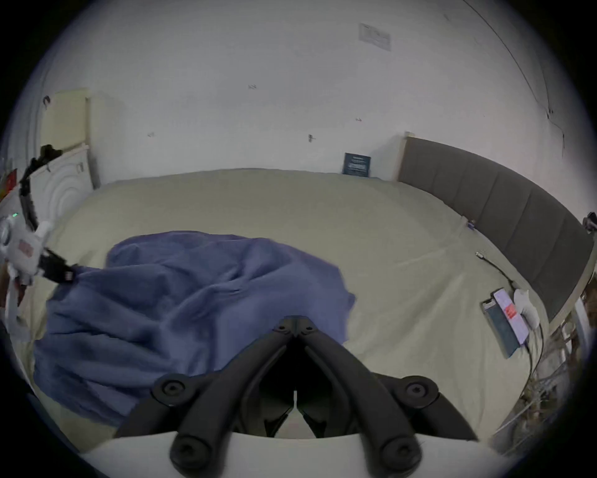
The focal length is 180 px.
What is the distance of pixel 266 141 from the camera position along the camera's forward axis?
2.802 ft

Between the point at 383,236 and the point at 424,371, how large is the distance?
290 mm

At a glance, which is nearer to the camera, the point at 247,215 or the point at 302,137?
the point at 247,215

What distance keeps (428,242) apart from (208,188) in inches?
27.34

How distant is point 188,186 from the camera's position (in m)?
0.578

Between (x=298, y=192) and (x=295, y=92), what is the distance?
2.100ft

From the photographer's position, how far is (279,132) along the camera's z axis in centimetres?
83.6

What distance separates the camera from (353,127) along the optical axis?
85.7cm

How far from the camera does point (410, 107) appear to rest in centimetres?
77.1

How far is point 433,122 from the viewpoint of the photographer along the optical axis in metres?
0.817

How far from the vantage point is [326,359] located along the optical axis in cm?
6.3

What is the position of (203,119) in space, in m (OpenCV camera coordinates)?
(-0.516, -0.649, 0.728)

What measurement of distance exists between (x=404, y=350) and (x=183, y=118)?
4.064 ft

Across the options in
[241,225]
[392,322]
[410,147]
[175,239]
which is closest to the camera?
[392,322]

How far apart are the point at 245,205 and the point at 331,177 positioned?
52.7cm

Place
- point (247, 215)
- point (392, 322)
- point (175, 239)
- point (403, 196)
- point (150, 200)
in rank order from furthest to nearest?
point (403, 196) → point (150, 200) → point (247, 215) → point (175, 239) → point (392, 322)

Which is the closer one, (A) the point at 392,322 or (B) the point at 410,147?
(A) the point at 392,322

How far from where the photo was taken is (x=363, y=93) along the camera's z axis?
28.99 inches

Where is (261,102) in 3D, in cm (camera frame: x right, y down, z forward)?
(-19.7, -71.7, 73.1)

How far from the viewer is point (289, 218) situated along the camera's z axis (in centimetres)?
40.4

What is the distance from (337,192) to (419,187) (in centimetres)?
52.9

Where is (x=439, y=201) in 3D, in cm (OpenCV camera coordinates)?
(61.8, -16.8, 60.6)

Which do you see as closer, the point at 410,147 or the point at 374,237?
the point at 374,237
